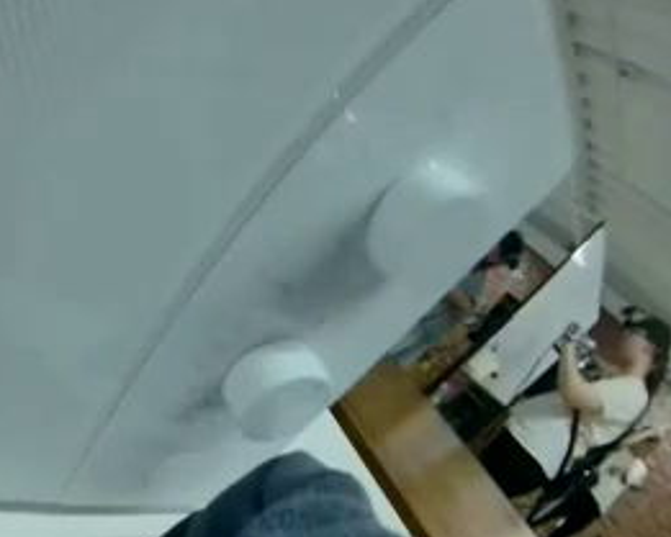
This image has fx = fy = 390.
Which is closest to the camera between the spot at column 561, row 250 and the spot at column 641, row 114?
(A) the spot at column 641, row 114
(B) the spot at column 561, row 250
Answer: A
From the camera, how far is the spot at column 543, row 232?
(A) 4.72 m
(B) 10.27 m
Answer: A
Please tell me whether the spot at column 605, row 73 or the spot at column 649, row 520 is farther from the camera.
(A) the spot at column 649, row 520
(B) the spot at column 605, row 73
Answer: A
From the camera, how far is the spot at column 368, row 432?
(A) 0.51 m
(B) 0.24 m
(C) 1.09 m
(D) 0.11 m
Answer: A
How far do you reckon the spot at column 649, row 520 is from the spot at column 368, row 432?
(A) 15.85 m
(B) 8.21 m
(C) 4.25 m
Answer: C
how far is the spot at column 561, row 250 from the spot at column 641, row 114 in real life
(A) 2.56 m
(B) 4.51 m
Answer: A
how far the spot at column 543, row 232 from the spot at column 605, row 73
(A) 4.91 m
(B) 2.73 m
(C) 8.82 m
(D) 1.52 m
Answer: B
Looking at this photo, what's the depth of the spot at column 636, row 229?
(A) 12.80 m
(B) 1.55 m
(C) 3.14 m
(D) 6.34 m
Answer: C
